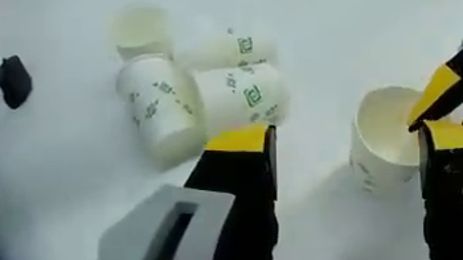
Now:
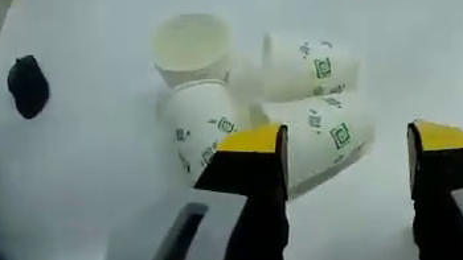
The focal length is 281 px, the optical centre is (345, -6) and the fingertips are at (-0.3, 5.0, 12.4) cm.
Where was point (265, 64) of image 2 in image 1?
[199, 42]
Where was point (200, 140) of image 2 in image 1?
[145, 98]
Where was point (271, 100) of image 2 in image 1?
[202, 70]
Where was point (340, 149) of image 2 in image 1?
[253, 107]
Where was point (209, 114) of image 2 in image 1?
[154, 80]
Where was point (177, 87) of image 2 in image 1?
[130, 61]
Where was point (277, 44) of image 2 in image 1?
[210, 28]
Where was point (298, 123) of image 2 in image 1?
[219, 85]
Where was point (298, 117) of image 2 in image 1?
[219, 80]
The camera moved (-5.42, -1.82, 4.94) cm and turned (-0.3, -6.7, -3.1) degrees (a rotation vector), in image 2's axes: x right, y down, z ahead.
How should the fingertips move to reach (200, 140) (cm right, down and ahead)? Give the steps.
In image 1: (145, 98)
Lens distortion: significant, but it mostly cancels in the depth
Without the rotation = (145, 98) rotated by (0.3, 6.7, 3.1) degrees = (186, 80)
Disparity in y = 80 - 140 = -60 px
Pixels from centre = 80 - (-6) = 86 px
Depth = (focal length * move down - pixels from centre * move ahead) / disparity = (281 * (-1.82) - 86 * 4.94) / (-60) = (-511.42 - 424.84) / (-60) = -936.26 / (-60) = 15.6 cm
Right of the camera ≈ -10.0 cm
Down from the camera ≈ 10.1 cm
Offset = (right, down, depth) - fingertips = (-10.0, 10.1, 15.6) - (-0.3, 5.0, 12.4) = (-9.7, 5.1, 3.2) cm
Between the fingers? no
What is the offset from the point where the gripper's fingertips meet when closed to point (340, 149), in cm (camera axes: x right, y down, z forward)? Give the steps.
In image 1: (253, 107)
Lens distortion: too large to triangulate
Depth ≈ 18.2 cm
Right of the camera ≈ -0.3 cm
Down from the camera ≈ 11.3 cm
Offset = (right, down, depth) - fingertips = (-0.3, 11.3, 18.2) - (-0.3, 5.0, 12.4) = (0.0, 6.3, 5.8) cm
Between the fingers? no
